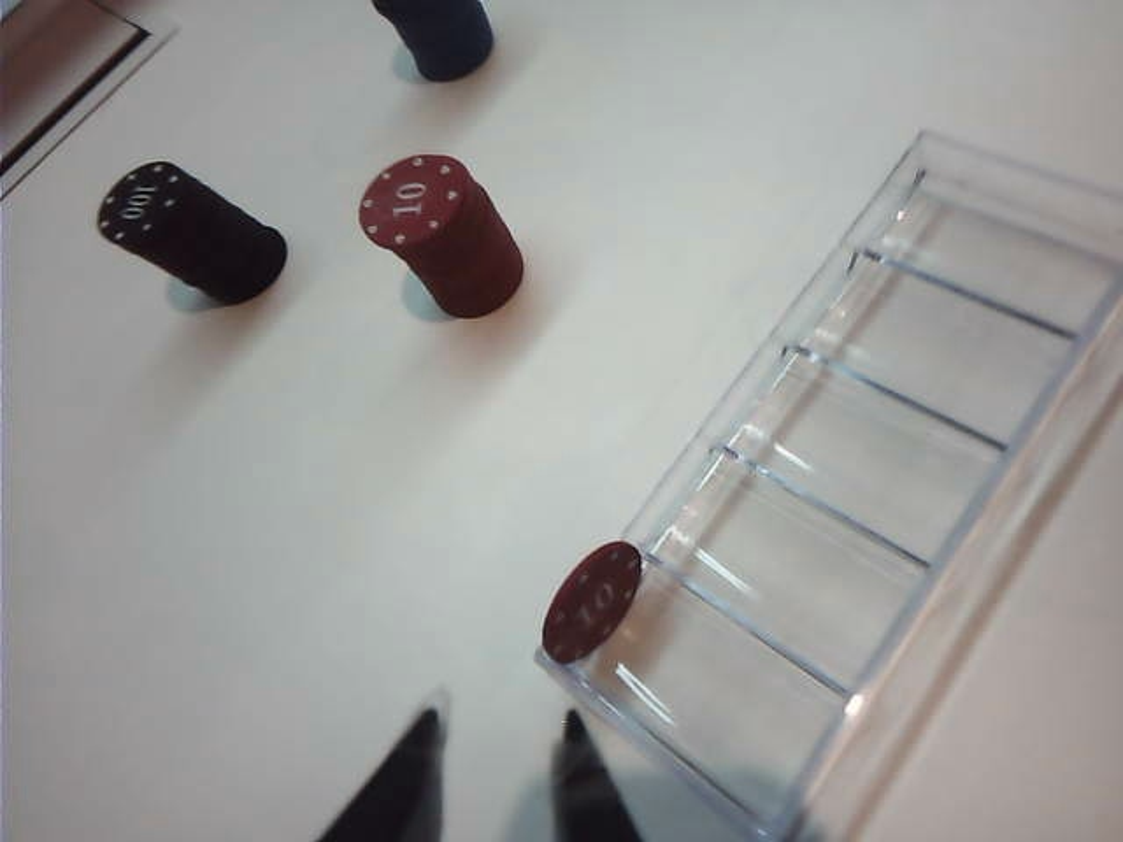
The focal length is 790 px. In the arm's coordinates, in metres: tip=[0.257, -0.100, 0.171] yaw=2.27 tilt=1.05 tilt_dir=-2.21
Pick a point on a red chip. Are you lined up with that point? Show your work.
Red chip: pixel (593, 597)
Going straight down, the gripper lands at: (734, 808)
Error right in the picture ≈ -0.029 m
Error up in the picture ≈ 0.051 m
Picture right, in the arm's axes = (cos(yaw), sin(yaw)) = (cos(2.27), sin(2.27)) = (-0.644, 0.765)
Picture up, in the arm's axes = (-sin(yaw), cos(yaw)) = (-0.765, -0.644)
Move = error right × picture right + error up × picture up = -0.029 × (-0.644, 0.765) + 0.051 × (-0.765, -0.644) = (-0.020, -0.055) m
Target = tip + move = (0.257, -0.100) + (-0.020, -0.055) = (0.237, -0.155) m
Length of the move = √((-0.020)² + (-0.055)²) = 0.059 m
Lined up (within 0.02 m)? 0.059 ≥ 0.02, so no
